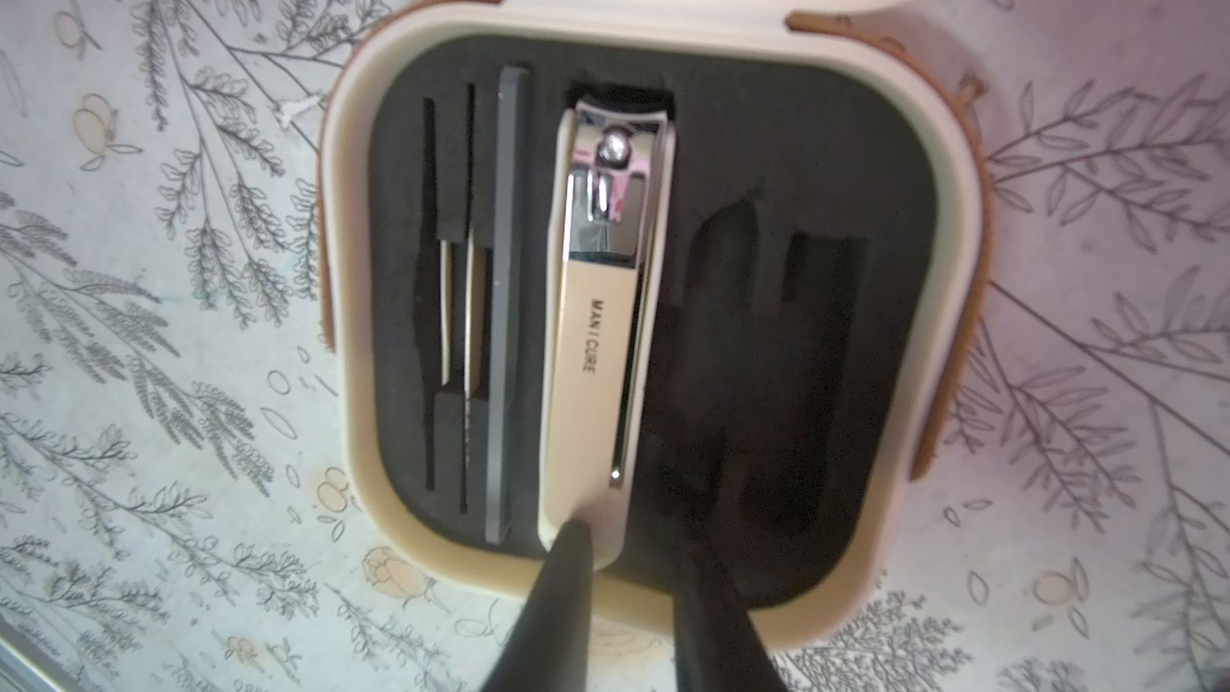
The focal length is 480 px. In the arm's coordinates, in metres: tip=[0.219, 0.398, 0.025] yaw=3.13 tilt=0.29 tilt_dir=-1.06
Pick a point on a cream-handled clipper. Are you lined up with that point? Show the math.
Cream-handled clipper: pixel (598, 338)
Going straight down, the gripper lands at: (636, 530)
Offset right in the picture: about -0.007 m
Offset up in the picture: about 0.041 m
Picture right, in the arm's axes = (cos(yaw), sin(yaw)) = (cos(3.13), sin(3.13)) = (-1.000, 0.012)
Picture up, in the arm's axes = (-sin(yaw), cos(yaw)) = (-0.012, -1.000)
Move = offset right * picture right + offset up * picture up = -0.007 * (-1.000, 0.012) + 0.041 * (-0.012, -1.000) = (0.007, -0.041) m
Goal = tip + move = (0.219, 0.398) + (0.007, -0.041) = (0.226, 0.357) m
Length of the move = sqrt(0.007^2 + (-0.041)^2) = 0.042 m
Lined up (within 0.02 m)? 0.042 >= 0.02, so no
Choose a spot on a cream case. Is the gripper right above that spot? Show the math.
Cream case: pixel (345, 302)
Going straight down, the gripper lands at: (636, 530)
Offset right in the picture: about -0.060 m
Offset up in the picture: about 0.044 m
Picture right, in the arm's axes = (cos(yaw), sin(yaw)) = (cos(3.13), sin(3.13)) = (-1.000, 0.012)
Picture up, in the arm's axes = (-sin(yaw), cos(yaw)) = (-0.012, -1.000)
Move = offset right * picture right + offset up * picture up = -0.060 * (-1.000, 0.012) + 0.044 * (-0.012, -1.000) = (0.059, -0.045) m
Goal = tip + move = (0.219, 0.398) + (0.059, -0.045) = (0.278, 0.353) m
Length of the move = sqrt(0.059^2 + (-0.045)^2) = 0.074 m
Lined up (within 0.02 m)? 0.074 >= 0.02, so no
